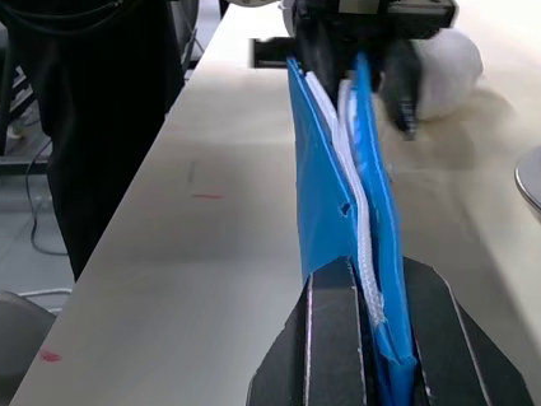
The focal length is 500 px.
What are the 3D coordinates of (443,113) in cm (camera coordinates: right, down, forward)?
(11.3, -5.8, 32.2)

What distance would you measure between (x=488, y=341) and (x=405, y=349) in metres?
0.012

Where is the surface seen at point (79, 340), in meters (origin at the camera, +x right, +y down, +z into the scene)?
(-0.071, 0.052, 0.190)

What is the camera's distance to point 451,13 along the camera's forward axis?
0.248 m

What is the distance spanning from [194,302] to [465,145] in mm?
191

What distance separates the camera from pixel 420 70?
0.227 metres

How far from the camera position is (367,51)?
0.248 meters

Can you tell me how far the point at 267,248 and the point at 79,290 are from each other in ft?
0.266

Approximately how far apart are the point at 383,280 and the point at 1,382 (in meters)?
0.335

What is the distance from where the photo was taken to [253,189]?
0.894ft

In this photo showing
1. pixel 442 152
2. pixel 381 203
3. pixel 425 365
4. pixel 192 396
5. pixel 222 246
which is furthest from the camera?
pixel 442 152

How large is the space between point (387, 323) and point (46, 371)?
6.03 inches

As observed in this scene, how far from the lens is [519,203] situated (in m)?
0.240

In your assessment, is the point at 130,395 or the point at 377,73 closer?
the point at 130,395

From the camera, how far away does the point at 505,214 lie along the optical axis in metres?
0.232

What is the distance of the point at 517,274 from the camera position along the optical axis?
19.6cm

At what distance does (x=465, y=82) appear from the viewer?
312 mm

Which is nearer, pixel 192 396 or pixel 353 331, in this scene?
pixel 353 331

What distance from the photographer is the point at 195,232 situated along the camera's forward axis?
0.797 ft

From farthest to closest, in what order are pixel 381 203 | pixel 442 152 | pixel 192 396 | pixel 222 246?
pixel 442 152 → pixel 222 246 → pixel 192 396 → pixel 381 203

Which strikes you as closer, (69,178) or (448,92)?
(448,92)

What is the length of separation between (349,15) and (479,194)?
0.109 metres

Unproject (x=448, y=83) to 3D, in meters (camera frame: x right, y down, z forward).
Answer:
(0.110, -0.074, 0.304)
